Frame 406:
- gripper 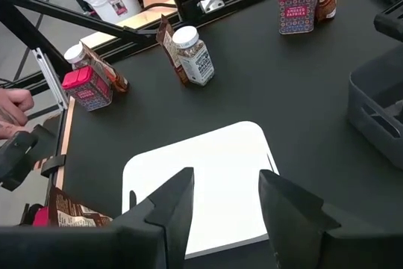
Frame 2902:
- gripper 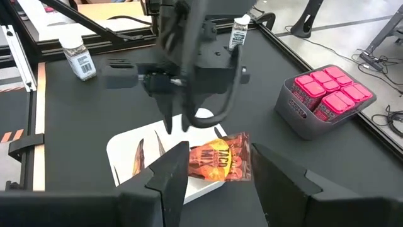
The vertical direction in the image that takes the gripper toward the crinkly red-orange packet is down.
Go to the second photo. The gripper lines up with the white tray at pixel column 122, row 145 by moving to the left.
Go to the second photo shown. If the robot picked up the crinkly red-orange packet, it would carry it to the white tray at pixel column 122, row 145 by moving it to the left in the frame.
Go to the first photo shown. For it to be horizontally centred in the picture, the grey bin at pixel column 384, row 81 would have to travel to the left.
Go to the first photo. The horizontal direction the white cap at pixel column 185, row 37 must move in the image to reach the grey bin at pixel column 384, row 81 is right.
